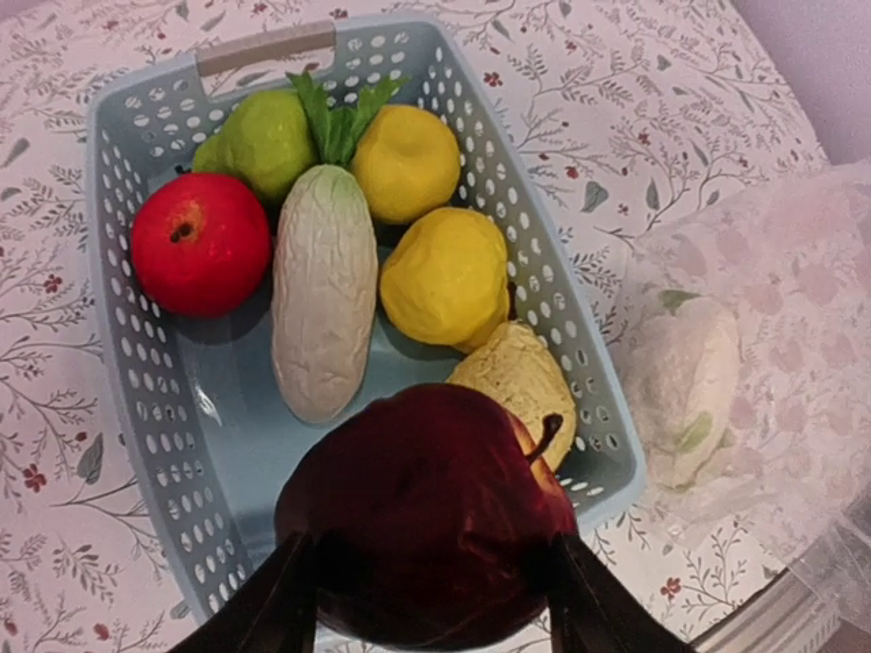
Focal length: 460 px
Input: Across, is the yellow lemon located at (442, 286) bigger than 3 centimeters?
Output: Yep.
Input: Tell me the distance from the camera to the basket. Reply in plain English.
Output: Approximately 23.6 centimeters.
Input: Compute the depth of the yellow lemon located at (442, 286) in camera coordinates. Reply in plain English.
Output: Looks like 22.0 centimeters.
